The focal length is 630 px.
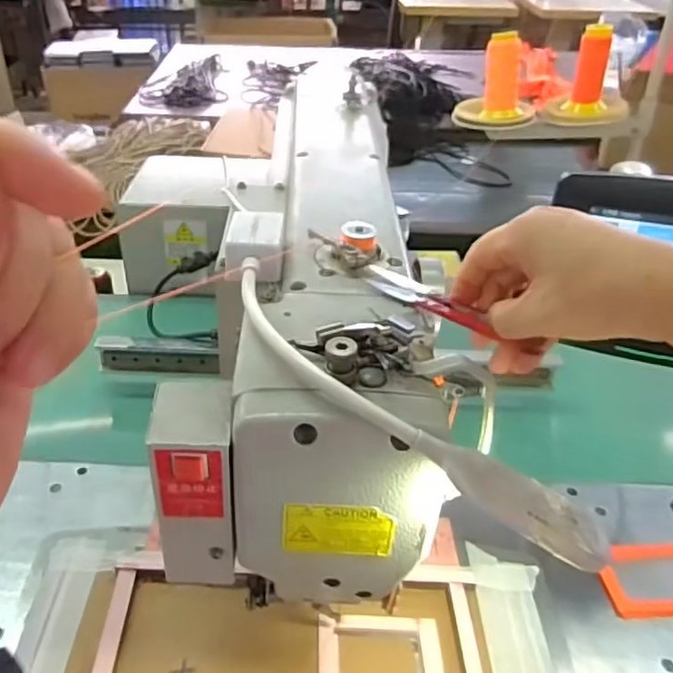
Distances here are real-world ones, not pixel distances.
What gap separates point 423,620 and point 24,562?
33.4 centimetres

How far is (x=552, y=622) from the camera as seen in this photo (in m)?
0.504

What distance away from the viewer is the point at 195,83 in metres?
1.673

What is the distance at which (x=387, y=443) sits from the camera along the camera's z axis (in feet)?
1.031

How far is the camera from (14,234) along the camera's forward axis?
5.60 inches

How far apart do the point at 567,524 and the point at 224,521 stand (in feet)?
0.589

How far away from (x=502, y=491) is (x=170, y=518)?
0.581ft

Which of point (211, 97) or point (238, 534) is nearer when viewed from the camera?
point (238, 534)

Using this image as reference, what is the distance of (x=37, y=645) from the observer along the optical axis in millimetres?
444

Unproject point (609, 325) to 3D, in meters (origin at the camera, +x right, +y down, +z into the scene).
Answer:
(0.131, -0.005, 0.319)

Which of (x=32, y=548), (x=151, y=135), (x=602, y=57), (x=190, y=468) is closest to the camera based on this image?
(x=190, y=468)

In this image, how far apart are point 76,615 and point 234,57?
6.073 ft

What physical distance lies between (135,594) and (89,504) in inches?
4.72

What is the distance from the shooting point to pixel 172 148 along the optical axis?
131.8 cm

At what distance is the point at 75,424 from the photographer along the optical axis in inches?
26.17

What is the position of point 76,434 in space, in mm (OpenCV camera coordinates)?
(-282, 106, 649)

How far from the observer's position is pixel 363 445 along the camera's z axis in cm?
31.5

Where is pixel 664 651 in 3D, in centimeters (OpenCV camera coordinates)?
(24.9, 24.2, 49.3)

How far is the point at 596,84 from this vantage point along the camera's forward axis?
0.947 m

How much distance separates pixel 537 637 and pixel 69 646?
363 millimetres

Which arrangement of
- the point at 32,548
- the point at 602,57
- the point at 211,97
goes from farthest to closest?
the point at 211,97 → the point at 602,57 → the point at 32,548

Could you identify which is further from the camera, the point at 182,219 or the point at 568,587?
the point at 182,219

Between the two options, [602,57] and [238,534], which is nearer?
[238,534]
